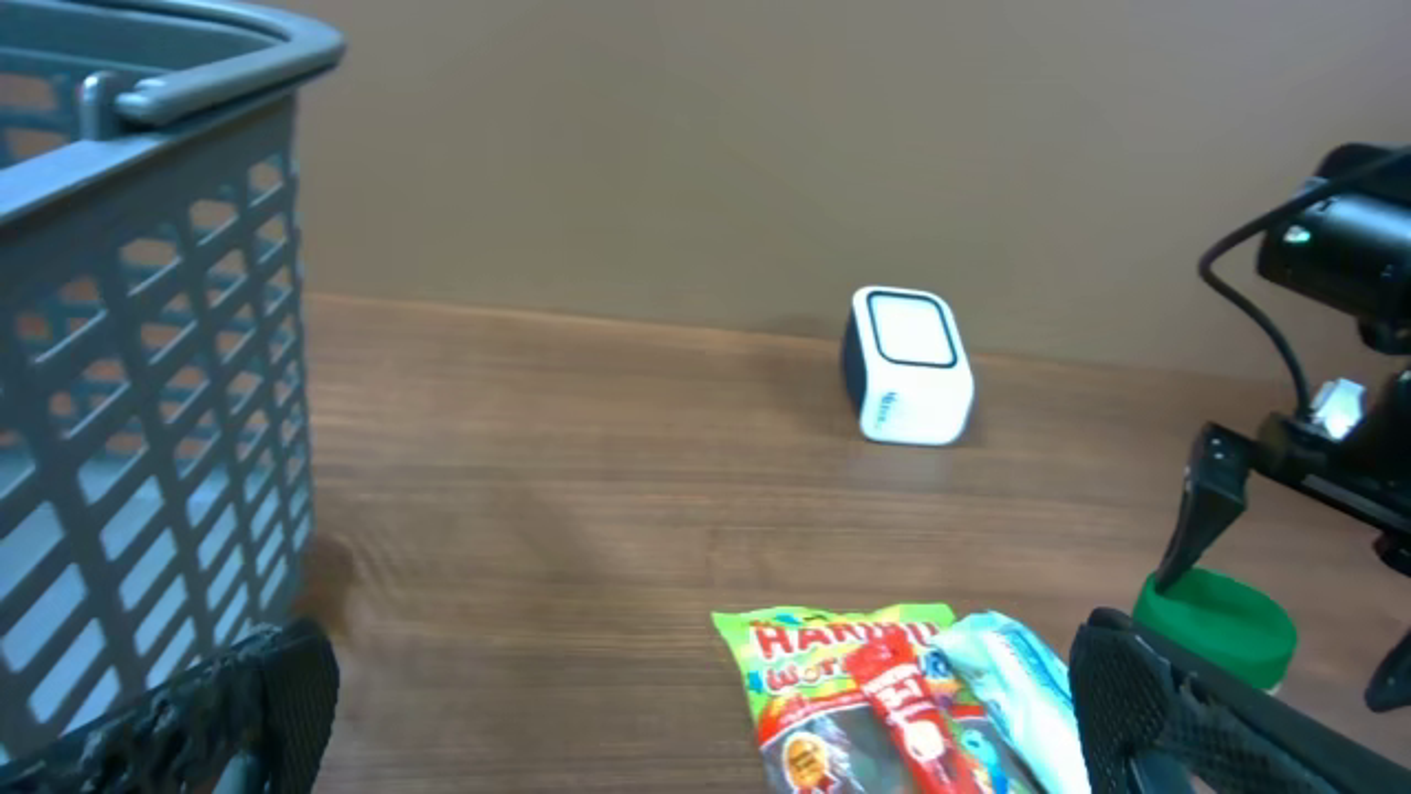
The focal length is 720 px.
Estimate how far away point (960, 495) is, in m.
0.55
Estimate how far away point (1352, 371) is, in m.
0.80
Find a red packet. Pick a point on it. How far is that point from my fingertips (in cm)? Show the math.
Where the fingertips would meet: at (700, 652), depth ~ 9.5 cm
Red packet: at (885, 671), depth ~ 35.2 cm
Ahead = object depth - fingertip depth = 35.2 - 9.5 = 25.7 cm
Right of the fingertips ~ 8.8 cm
Down from the fingertips ~ 10.1 cm
Straight-line distance = sqrt(ahead**2 + right**2 + down**2) = sqrt(25.7**2 + 8.8**2 + 10.1**2) = 29.0 cm
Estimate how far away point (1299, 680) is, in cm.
43.9
